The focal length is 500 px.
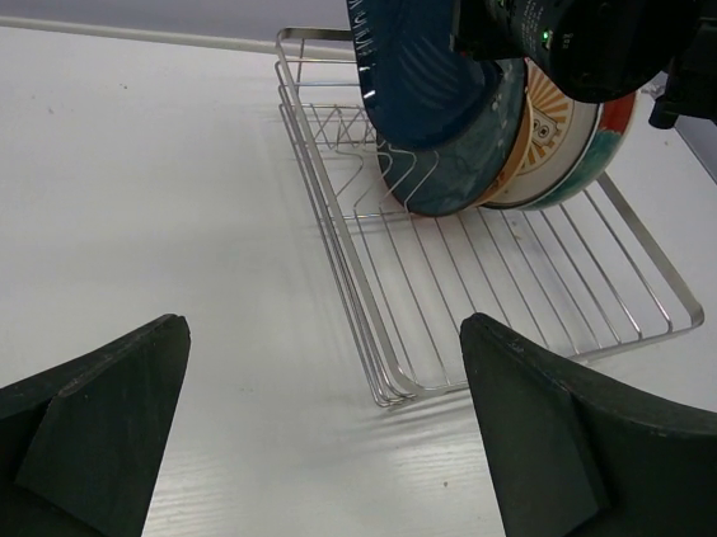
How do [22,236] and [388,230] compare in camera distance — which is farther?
[388,230]

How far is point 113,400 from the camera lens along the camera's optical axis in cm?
10.2

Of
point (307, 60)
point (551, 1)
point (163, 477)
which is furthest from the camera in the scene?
point (307, 60)

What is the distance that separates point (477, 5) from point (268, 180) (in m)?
0.31

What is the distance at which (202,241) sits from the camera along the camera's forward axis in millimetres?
468

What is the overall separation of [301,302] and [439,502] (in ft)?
0.67

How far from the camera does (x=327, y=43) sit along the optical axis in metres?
0.68

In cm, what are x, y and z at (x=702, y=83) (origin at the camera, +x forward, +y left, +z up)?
(18.1, -12.4, 6.7)

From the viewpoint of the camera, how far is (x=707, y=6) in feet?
0.57

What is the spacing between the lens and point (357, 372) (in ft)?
1.44

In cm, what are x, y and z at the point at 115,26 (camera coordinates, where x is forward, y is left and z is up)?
(61.3, 30.8, 30.7)

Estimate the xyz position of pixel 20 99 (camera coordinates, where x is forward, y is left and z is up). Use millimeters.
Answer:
(499, 349, 175)

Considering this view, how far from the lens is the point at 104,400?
0.320 ft

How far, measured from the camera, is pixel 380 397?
43.2 centimetres

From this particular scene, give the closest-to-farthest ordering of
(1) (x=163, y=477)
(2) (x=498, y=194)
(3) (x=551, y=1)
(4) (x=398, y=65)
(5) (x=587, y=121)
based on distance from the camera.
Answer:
(3) (x=551, y=1) → (1) (x=163, y=477) → (4) (x=398, y=65) → (5) (x=587, y=121) → (2) (x=498, y=194)

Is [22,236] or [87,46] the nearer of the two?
[22,236]

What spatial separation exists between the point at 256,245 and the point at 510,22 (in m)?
0.32

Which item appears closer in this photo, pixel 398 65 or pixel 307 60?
pixel 398 65

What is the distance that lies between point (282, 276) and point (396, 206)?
16.2cm

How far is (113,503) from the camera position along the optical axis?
0.332ft

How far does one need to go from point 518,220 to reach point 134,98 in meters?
0.46

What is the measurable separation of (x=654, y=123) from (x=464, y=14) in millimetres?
126

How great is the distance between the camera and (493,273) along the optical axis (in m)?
0.54
